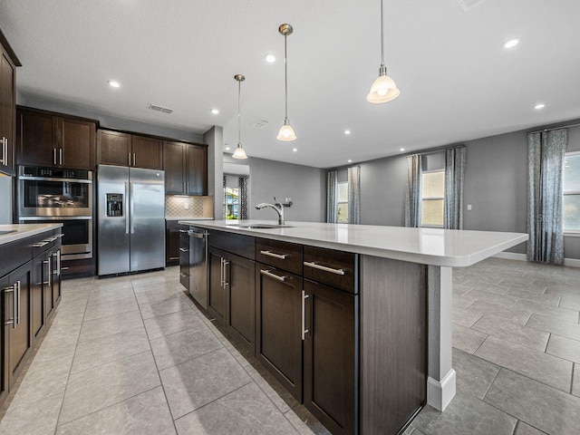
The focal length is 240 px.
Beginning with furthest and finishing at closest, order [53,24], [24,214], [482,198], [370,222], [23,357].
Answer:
1. [370,222]
2. [482,198]
3. [24,214]
4. [53,24]
5. [23,357]

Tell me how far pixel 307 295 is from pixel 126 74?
357 cm

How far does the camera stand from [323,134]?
5508 millimetres

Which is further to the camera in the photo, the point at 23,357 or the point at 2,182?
the point at 2,182

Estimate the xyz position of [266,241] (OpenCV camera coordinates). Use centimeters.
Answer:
(-14, 15, 147)

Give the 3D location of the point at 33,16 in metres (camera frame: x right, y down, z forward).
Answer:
(-2.25, -1.77, 2.14)

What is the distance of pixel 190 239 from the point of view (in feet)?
9.04

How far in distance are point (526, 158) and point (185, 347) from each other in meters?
6.88

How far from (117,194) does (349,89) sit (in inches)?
156

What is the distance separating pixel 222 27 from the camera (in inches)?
89.5

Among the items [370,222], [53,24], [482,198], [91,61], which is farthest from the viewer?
[370,222]

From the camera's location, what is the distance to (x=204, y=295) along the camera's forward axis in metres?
2.41

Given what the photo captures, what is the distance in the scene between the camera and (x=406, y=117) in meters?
4.43

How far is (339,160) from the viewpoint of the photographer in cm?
822

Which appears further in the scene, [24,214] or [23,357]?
[24,214]

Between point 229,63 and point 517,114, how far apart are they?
192 inches

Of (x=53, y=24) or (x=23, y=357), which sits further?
(x=53, y=24)

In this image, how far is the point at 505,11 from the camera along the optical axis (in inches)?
82.0

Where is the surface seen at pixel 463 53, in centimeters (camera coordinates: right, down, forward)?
(188, -177, 264)

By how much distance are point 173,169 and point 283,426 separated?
4.56 m

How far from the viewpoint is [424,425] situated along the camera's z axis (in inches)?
47.6

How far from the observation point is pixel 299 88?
3.39 meters

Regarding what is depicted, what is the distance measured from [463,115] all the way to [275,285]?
4.82 meters
